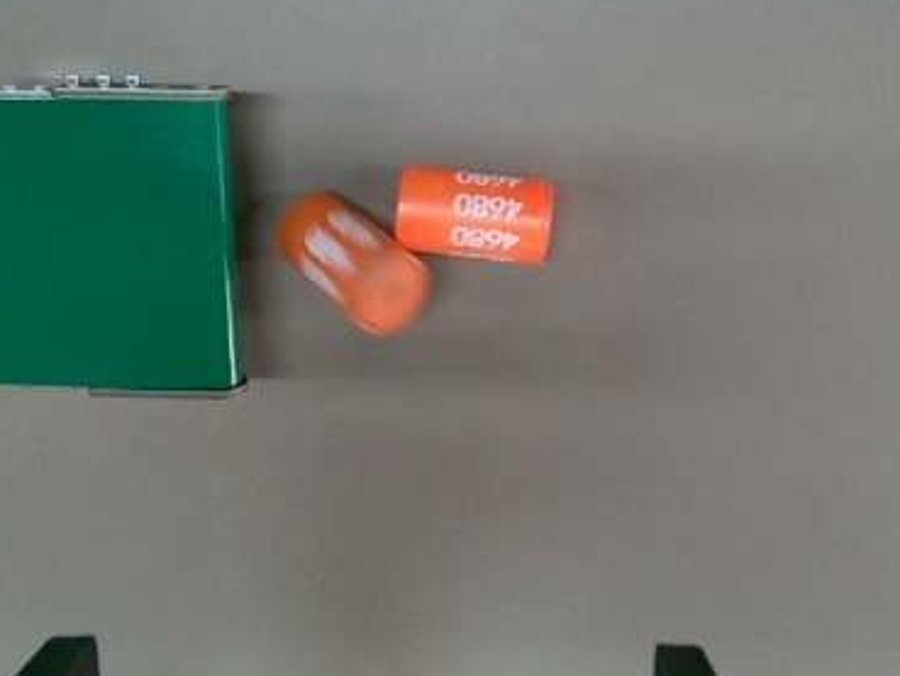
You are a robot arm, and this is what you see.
Set the gripper width for the orange cylinder at (330, 240): how wide is it?
1.7 inches
